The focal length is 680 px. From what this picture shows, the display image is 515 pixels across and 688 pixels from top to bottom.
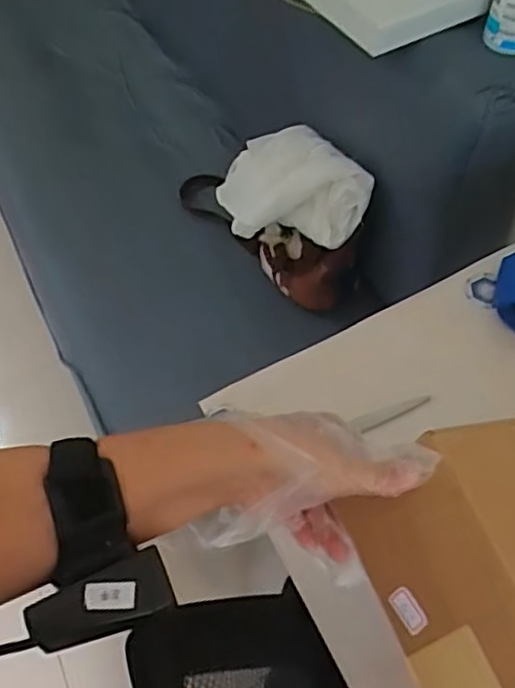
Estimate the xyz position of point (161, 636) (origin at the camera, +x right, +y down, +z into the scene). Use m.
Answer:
(-0.056, 0.172, 0.421)

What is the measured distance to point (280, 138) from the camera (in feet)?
3.502

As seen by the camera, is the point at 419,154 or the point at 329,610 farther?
the point at 419,154

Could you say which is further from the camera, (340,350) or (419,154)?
(419,154)

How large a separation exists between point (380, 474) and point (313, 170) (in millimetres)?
661

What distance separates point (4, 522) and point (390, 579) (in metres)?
0.226

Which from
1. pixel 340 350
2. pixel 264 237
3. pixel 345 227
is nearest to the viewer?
pixel 340 350

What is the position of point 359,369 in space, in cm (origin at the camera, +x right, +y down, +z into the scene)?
(10.0, 2.4, 66.1)

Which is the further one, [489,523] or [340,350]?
[340,350]

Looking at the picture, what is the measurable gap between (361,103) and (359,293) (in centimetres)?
31.5

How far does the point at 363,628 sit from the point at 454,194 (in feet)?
1.965

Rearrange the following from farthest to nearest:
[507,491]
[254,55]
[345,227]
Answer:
[254,55] > [345,227] > [507,491]

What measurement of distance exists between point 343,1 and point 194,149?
636mm

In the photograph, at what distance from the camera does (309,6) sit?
94.2 cm

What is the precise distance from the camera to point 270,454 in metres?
0.388

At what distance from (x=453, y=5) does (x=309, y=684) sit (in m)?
0.788

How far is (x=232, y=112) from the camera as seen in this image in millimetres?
1475

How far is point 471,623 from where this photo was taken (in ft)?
1.261

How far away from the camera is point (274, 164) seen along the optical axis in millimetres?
1041

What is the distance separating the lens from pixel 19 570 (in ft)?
1.144

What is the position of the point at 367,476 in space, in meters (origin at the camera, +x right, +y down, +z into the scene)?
(0.066, 0.079, 0.413)

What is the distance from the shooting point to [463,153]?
842mm

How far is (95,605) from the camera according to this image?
0.347m
